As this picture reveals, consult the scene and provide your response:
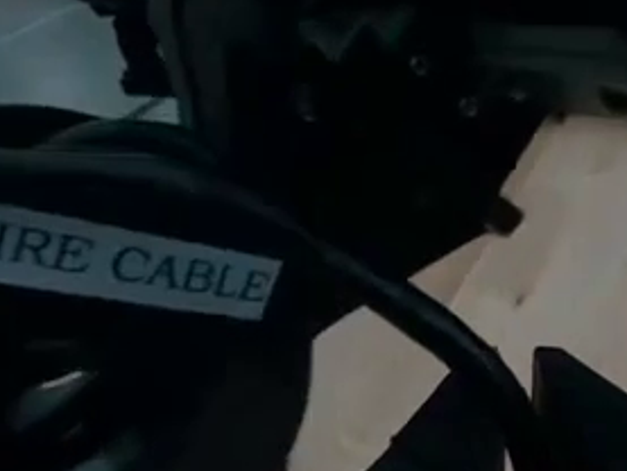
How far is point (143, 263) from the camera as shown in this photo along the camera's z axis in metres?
0.10

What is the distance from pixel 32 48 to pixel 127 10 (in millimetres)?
3136

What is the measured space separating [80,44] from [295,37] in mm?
3714

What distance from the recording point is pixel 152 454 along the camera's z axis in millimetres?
108

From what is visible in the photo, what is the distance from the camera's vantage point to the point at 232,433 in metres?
0.11

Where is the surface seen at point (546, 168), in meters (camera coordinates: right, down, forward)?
(0.165, -0.048, 0.504)

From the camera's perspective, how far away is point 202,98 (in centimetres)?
13.5

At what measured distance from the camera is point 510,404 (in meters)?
0.09

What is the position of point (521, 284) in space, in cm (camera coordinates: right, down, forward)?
(11.9, 2.8, 40.6)

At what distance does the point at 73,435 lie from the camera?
0.10 meters

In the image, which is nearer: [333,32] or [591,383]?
[591,383]

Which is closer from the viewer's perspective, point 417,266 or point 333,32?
point 333,32

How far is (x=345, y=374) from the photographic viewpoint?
38.3cm

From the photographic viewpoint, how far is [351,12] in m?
0.11

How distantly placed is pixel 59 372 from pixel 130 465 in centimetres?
1.7

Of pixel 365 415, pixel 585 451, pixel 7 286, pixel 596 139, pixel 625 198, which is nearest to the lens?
pixel 585 451

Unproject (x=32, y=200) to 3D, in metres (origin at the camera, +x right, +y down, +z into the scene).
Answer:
(-0.031, -0.004, 0.091)

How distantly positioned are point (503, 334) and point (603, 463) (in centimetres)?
31.9

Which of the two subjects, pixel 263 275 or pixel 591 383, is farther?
pixel 263 275

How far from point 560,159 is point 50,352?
1.537ft

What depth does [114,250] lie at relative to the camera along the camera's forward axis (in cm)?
9.8

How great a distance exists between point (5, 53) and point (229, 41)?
3.85m

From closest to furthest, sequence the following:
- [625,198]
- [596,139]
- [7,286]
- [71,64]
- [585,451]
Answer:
1. [585,451]
2. [7,286]
3. [625,198]
4. [596,139]
5. [71,64]
